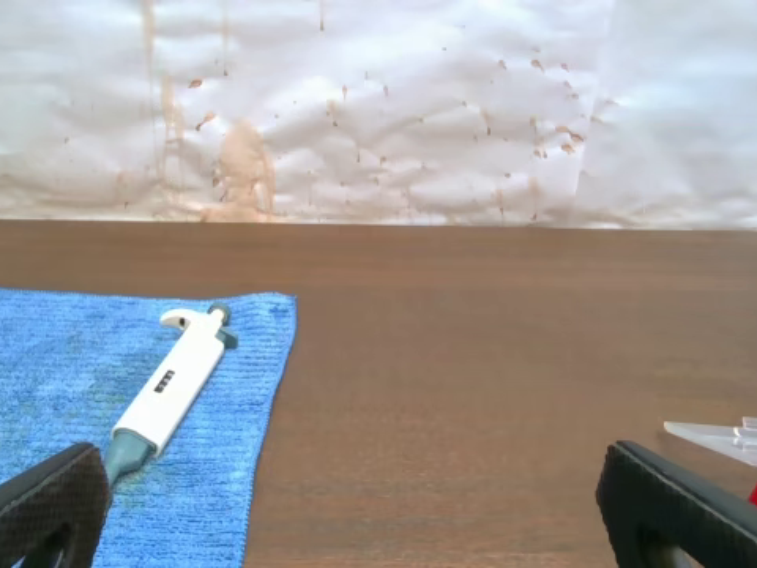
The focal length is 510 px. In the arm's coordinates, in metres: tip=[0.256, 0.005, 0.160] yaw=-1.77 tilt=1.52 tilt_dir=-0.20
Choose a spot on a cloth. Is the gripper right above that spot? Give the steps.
Cloth: pixel (16, 384)
Going straight down, the gripper lands: below the image
Offset right in the image ≈ -0.240 m
Offset up in the image ≈ 0.199 m
Image right, in the arm's axes = (cos(yaw), sin(yaw)) = (cos(-1.77), sin(-1.77)) = (-0.198, -0.980)
Image up, in the arm's axes = (-sin(yaw), cos(yaw)) = (0.980, -0.198)
Move = offset right · image right + offset up · image up = -0.240 · (-0.198, -0.980) + 0.199 · (0.980, -0.198) = (0.243, 0.196) m
Target = tip + move = (0.256, 0.005) + (0.243, 0.196) = (0.499, 0.201) m
Distance to move = √(0.243² + 0.196²) = 0.312 m
Lined up (within 0.02 m)? 0.312 ≥ 0.02, so no
